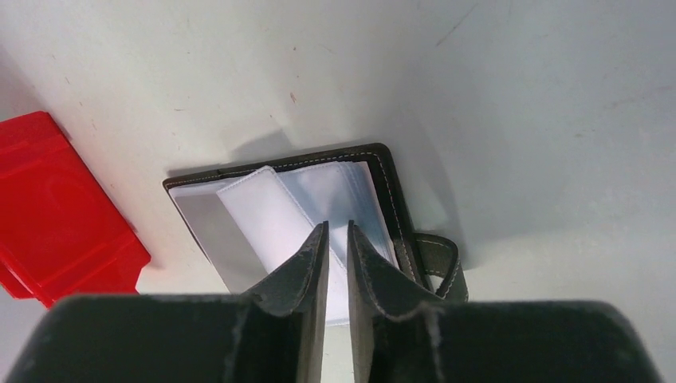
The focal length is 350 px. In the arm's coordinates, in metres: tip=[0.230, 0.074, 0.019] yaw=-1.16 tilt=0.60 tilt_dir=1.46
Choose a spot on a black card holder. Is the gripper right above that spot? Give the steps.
Black card holder: at (435, 261)
Spot straight below the gripper: (344, 221)
Offset right in the picture: about 0.042 m
Offset up in the picture: about -0.006 m
Picture right, in the arm's axes = (cos(yaw), sin(yaw)) = (cos(-1.16), sin(-1.16)) = (0.399, -0.917)
Picture up, in the arm's axes = (-sin(yaw), cos(yaw)) = (0.917, 0.399)
Move = offset right * picture right + offset up * picture up = 0.042 * (0.399, -0.917) + (-0.006) * (0.917, 0.399) = (0.011, -0.041) m
Target = tip + move = (0.230, 0.074) + (0.011, -0.041) = (0.241, 0.033) m
Distance to move = sqrt(0.011^2 + (-0.041)^2) = 0.042 m
Lined up (within 0.02 m)? 0.042 >= 0.02, so no
